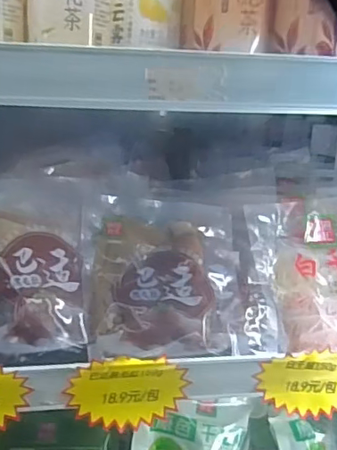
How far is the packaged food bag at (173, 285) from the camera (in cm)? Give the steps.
Endpoints: (151, 192), (151, 357)
Real span ≈ 15.2 cm
Span in pixels = 357 − 192 = 165 px
Focal length ≈ 540 px
Distance from the camera = focal length × real span / span in pixels = 540 × 15.2 / 165 = 49.7 cm
